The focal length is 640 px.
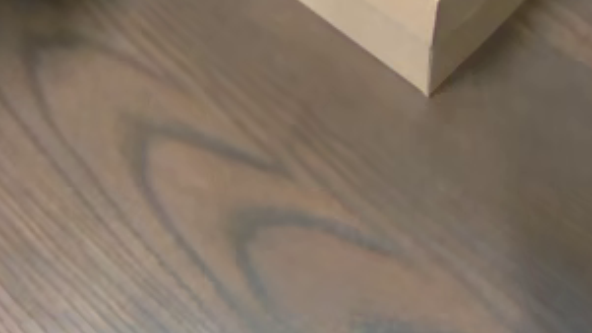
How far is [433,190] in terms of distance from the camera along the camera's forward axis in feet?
1.248

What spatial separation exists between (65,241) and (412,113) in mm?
224

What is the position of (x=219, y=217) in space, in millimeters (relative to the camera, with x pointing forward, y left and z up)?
(393, 44, -31)

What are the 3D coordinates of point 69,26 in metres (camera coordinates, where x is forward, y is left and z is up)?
(0.471, 0.155, 0.098)

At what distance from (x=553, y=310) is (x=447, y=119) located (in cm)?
13.4

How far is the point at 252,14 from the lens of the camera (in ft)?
1.492

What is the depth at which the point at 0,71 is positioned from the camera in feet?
1.516

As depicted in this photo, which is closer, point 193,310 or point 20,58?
point 193,310

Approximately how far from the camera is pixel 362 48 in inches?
16.89

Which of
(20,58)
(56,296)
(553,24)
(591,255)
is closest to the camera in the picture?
(591,255)

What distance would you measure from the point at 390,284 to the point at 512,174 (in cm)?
10.2

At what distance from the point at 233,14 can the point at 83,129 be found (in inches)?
4.94

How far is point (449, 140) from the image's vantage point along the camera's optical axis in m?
0.393

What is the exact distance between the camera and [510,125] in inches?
15.40

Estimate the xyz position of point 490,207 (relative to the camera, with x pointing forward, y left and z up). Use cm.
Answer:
(37.0, -11.7, -2.5)

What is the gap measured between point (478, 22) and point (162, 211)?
0.226 metres

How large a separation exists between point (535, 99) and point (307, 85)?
149 mm

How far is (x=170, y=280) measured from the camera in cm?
38.1

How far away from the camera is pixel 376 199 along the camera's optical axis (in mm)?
383

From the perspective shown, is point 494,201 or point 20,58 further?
point 20,58

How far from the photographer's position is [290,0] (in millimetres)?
456

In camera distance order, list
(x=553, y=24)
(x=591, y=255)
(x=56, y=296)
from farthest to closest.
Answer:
(x=553, y=24) → (x=56, y=296) → (x=591, y=255)
